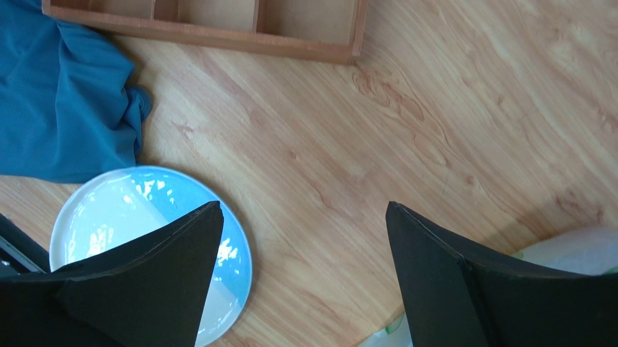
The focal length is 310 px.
camera-nearest of the spot at pixel (590, 75) and the spot at pixel (119, 21):
The spot at pixel (119, 21)
the spot at pixel (172, 18) observed depth:
0.29 m
measured distance the spot at pixel (283, 147) to the spot at pixel (126, 251):
0.23 m
distance between the spot at pixel (119, 21) and the spot at pixel (408, 20):
0.25 m
estimated depth of the spot at pixel (126, 251):
0.09 m
